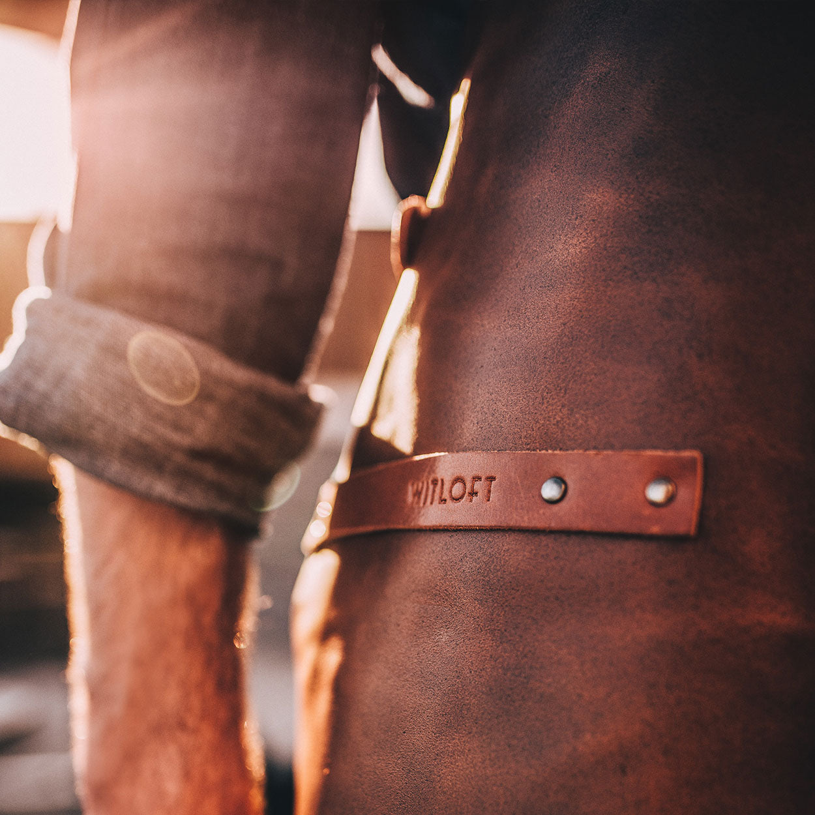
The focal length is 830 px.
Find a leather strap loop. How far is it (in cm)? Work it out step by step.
Pixel: (518, 495)
Edge pixels: (319, 502), (701, 486)
Size in the image = √((701 - 319)² + (502 - 486)²) = 382 px
Real size ≈ 13.0 cm
Depth = focal length · real size / size in the image = 830 · 13.0 / 382 = 28.2 cm
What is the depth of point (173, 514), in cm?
35.1
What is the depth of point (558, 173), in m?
0.308
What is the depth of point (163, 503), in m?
0.346
